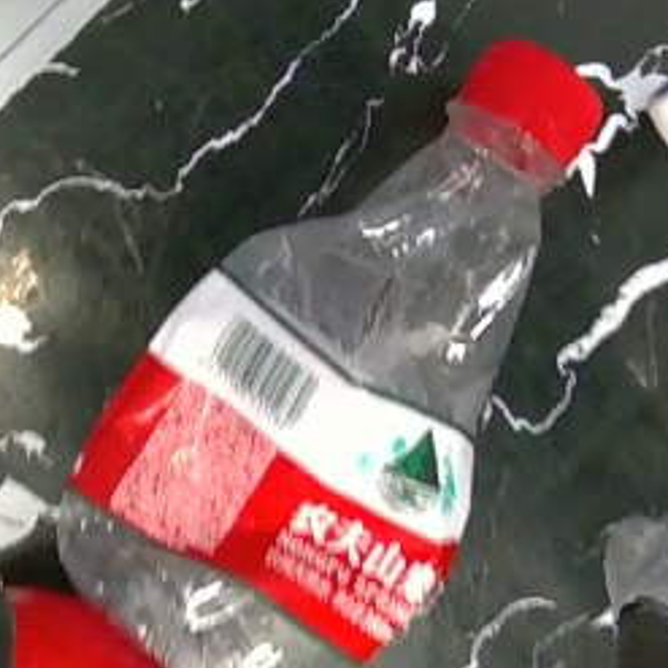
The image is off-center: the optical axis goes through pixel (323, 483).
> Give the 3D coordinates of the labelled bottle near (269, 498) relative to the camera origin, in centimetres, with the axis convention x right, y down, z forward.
(-1.3, 0.4, 24.7)
